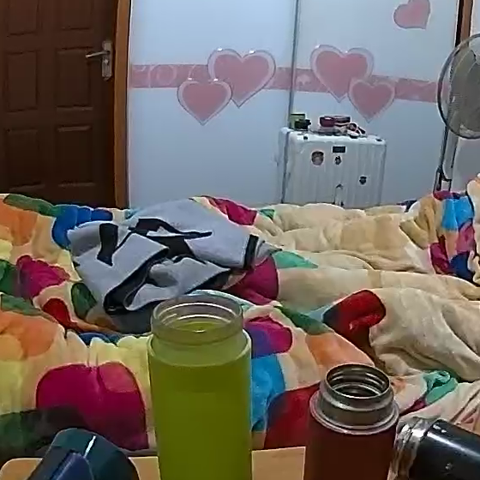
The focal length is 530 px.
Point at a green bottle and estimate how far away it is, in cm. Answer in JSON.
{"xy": [200, 345], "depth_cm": 28.8}
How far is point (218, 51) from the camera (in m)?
2.036
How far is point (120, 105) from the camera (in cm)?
198.6
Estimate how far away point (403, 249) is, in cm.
115.8
